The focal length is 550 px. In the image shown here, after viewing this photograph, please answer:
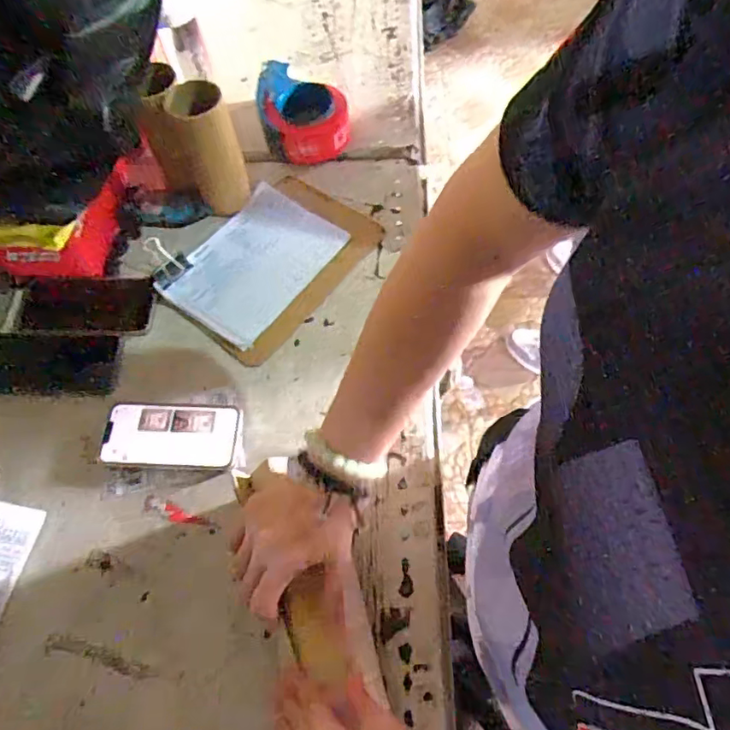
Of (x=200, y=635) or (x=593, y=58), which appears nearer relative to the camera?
(x=593, y=58)

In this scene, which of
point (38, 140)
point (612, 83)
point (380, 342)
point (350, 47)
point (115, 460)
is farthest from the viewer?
point (350, 47)

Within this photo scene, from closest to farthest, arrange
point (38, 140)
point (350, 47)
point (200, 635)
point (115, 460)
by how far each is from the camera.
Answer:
point (200, 635) < point (115, 460) < point (38, 140) < point (350, 47)

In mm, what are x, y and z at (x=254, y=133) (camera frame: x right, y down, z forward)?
(-164, -342, 814)

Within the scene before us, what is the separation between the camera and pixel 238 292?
0.691m

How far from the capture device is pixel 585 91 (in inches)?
9.69

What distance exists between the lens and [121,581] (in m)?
0.543

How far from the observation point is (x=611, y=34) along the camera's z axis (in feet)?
0.741

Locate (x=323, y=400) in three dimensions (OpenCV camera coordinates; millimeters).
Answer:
(-47, 40, 626)

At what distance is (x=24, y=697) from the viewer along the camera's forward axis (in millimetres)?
502

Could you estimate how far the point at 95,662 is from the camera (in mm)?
513

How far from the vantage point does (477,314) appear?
394mm

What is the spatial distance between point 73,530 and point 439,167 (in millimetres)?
1604

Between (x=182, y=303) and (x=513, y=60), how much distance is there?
203.5 centimetres

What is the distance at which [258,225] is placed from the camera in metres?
0.730

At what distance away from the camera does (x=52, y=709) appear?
49.8cm

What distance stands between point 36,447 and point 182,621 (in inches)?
10.08

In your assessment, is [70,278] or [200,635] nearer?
[200,635]

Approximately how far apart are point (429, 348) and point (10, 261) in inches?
21.98

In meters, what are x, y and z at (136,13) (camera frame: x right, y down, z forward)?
(-0.289, -0.445, 0.693)

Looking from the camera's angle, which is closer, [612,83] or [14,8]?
[612,83]

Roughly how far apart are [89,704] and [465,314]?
0.477m

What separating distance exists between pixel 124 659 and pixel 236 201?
0.548 meters
